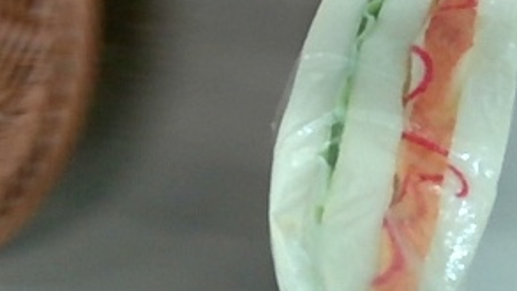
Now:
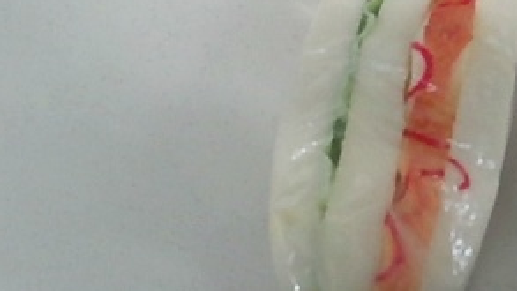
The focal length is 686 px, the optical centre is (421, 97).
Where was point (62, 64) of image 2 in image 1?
hidden
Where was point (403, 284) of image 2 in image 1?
moved
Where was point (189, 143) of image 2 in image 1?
out of view
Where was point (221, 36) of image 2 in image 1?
out of view
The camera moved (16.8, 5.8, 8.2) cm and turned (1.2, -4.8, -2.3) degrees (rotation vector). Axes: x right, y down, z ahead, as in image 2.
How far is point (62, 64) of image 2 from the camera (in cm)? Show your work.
In image 1: hidden, so can't triangulate
Depth by eye ≈ 23.1 cm
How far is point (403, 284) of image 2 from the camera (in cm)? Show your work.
In image 1: it moved, so can't triangulate
Depth by eye ≈ 13.1 cm
